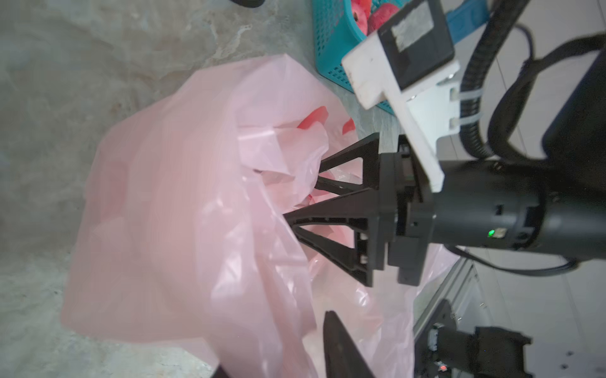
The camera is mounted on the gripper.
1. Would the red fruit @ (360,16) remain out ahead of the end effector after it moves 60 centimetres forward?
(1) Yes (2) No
2
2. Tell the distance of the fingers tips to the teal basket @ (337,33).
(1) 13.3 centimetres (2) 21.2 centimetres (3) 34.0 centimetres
3
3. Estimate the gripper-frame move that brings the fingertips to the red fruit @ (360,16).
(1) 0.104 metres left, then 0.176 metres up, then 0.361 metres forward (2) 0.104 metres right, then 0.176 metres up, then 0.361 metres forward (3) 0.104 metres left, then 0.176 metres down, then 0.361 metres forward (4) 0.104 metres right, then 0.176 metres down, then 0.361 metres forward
2
